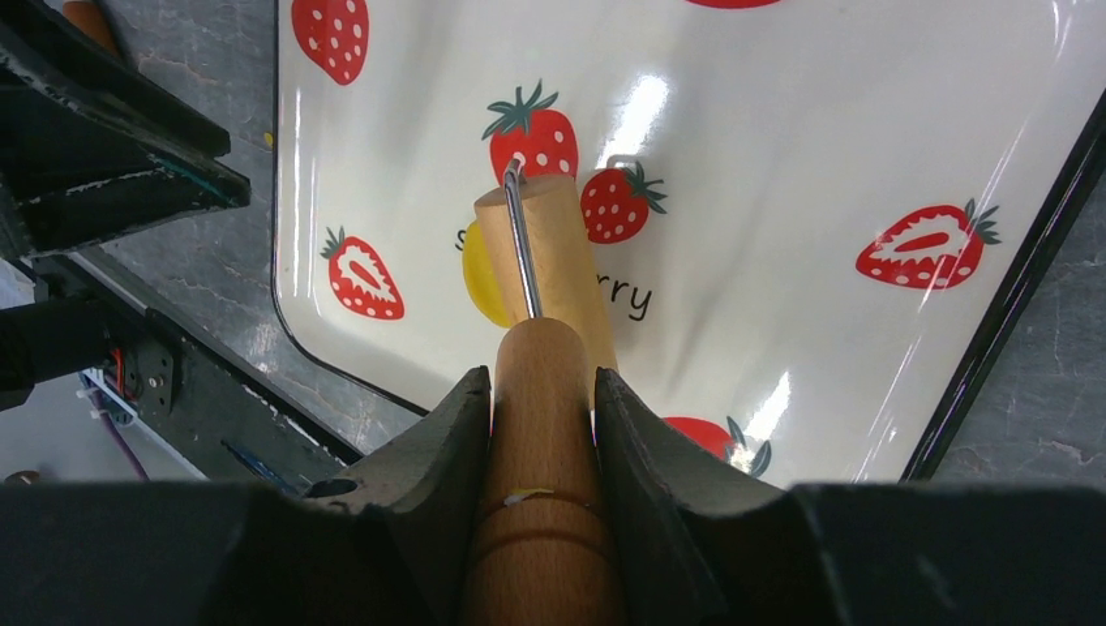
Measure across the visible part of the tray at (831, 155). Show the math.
Physical span: about 38.1 cm
Edges: (275, 243), (1057, 243)
Span in the image = 1057 - 275 = 782 px
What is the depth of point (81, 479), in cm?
60.4
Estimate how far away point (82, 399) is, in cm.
54.5
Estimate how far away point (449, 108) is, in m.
0.279
